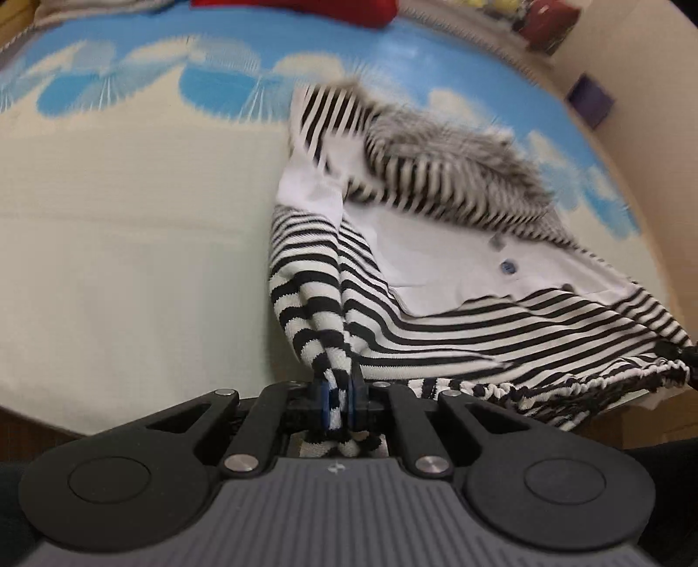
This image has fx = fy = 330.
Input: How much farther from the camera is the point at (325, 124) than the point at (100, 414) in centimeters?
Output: 18.8 cm
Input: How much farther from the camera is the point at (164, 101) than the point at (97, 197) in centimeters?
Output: 8.9 cm
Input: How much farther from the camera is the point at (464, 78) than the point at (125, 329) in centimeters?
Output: 50.3 cm
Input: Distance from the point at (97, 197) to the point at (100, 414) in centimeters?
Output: 23.4 cm
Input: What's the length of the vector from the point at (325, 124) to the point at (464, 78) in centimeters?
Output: 65.7 cm
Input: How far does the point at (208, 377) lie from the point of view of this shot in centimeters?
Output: 24.8 cm
